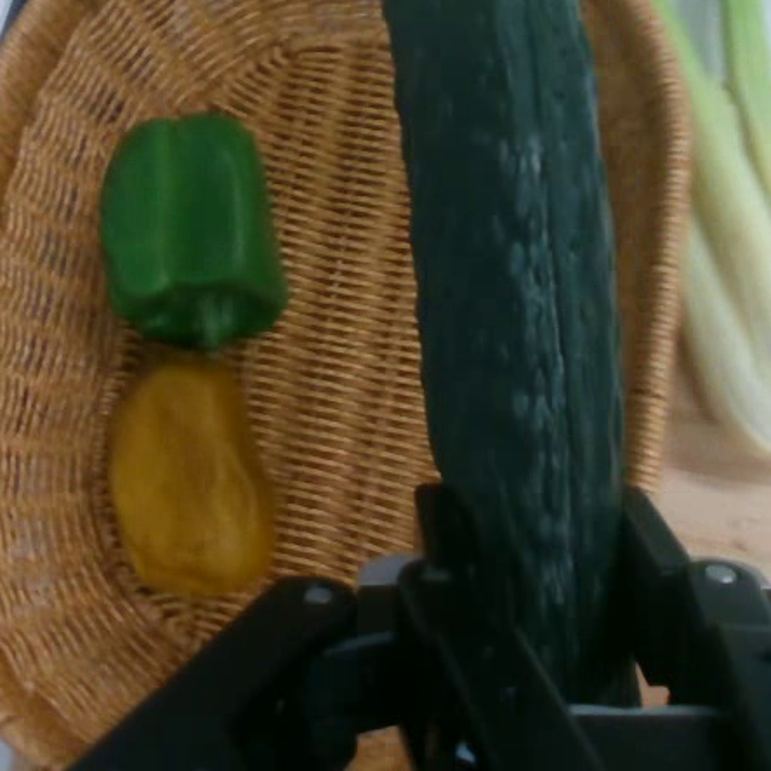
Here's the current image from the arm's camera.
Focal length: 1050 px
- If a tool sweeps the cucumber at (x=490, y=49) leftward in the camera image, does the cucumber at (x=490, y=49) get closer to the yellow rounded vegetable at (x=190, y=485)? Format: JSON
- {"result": "yes"}
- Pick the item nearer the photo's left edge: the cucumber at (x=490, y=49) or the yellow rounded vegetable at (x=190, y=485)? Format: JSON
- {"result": "the yellow rounded vegetable"}
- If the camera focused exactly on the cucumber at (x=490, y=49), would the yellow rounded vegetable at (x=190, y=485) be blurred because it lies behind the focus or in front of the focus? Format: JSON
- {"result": "behind the focus"}
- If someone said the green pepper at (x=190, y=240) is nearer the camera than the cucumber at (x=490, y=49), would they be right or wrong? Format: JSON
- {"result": "wrong"}
